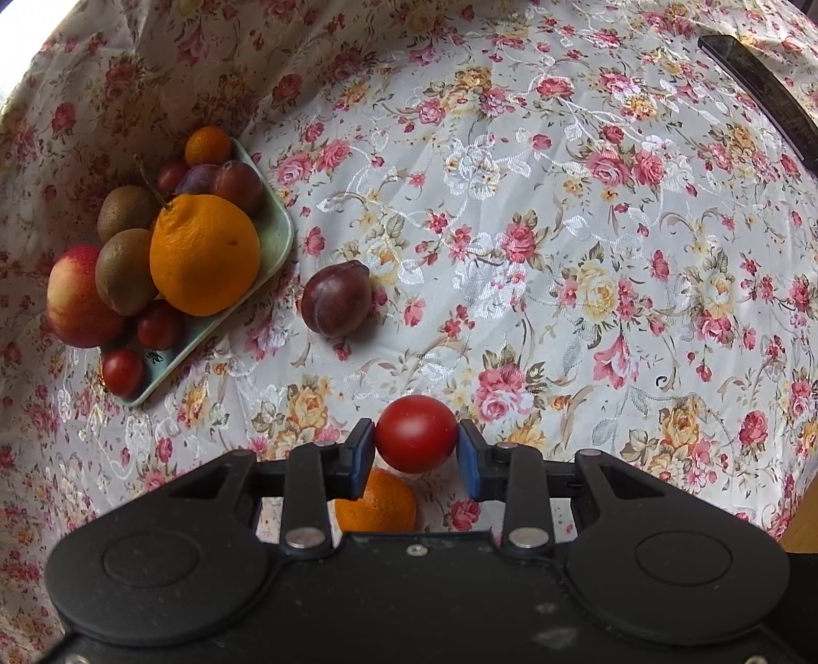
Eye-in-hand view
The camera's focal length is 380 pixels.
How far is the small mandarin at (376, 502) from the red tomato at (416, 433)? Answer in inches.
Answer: ~2.0 in
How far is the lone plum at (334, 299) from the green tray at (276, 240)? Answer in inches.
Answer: ~3.1 in
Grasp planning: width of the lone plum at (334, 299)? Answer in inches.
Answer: ~1.5 in
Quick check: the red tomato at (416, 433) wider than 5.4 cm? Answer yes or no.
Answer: No
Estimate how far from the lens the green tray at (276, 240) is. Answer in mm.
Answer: ~224 mm
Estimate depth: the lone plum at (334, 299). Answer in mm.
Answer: ~180 mm
